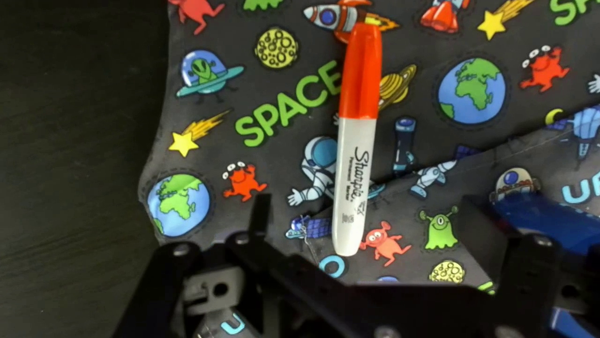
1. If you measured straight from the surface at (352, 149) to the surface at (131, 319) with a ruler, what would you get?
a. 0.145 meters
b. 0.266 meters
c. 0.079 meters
a.
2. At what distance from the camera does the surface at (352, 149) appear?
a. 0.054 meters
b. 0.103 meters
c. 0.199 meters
c.
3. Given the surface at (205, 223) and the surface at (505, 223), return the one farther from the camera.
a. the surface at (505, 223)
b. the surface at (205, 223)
b.
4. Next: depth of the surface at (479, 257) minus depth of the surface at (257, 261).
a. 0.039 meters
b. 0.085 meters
a.
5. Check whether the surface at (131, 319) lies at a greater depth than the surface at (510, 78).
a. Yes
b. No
b.
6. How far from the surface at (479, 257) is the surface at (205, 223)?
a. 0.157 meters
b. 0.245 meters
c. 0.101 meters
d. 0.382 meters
a.
